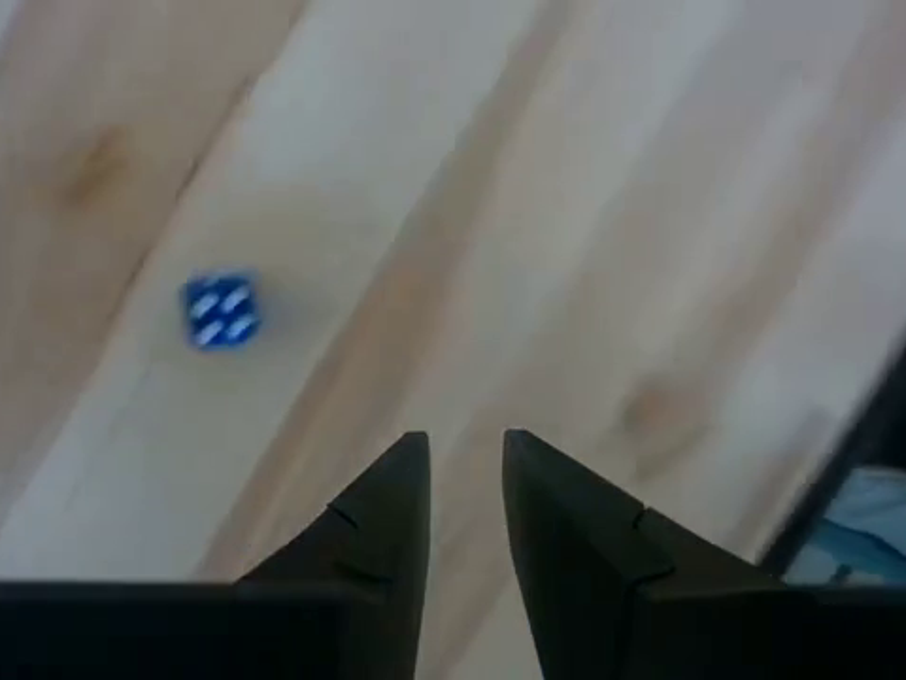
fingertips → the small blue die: 65 mm
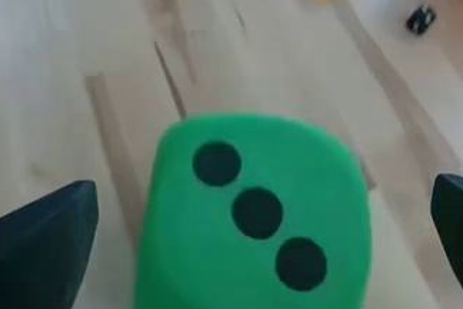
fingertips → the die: 47 mm
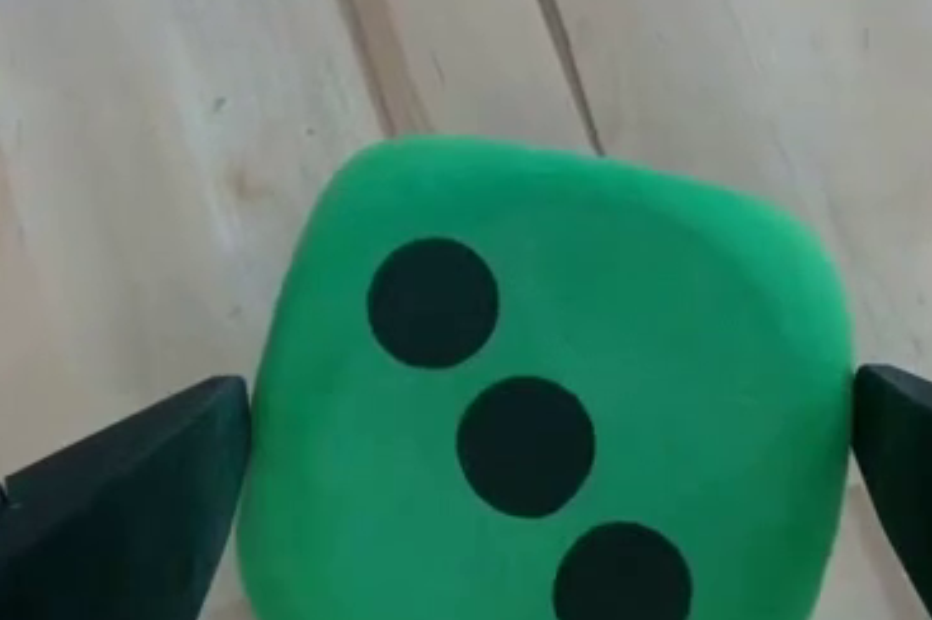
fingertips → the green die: 6 mm
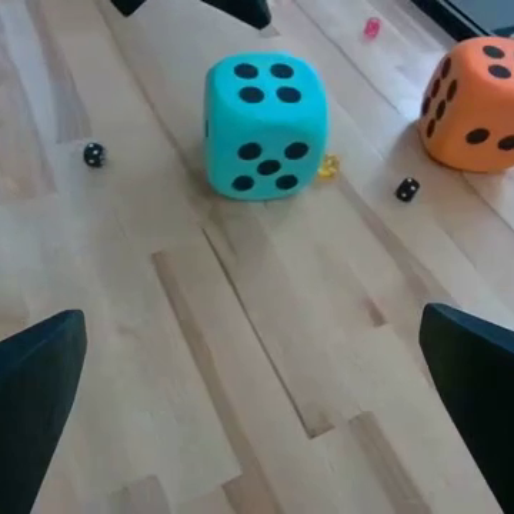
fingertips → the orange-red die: 327 mm
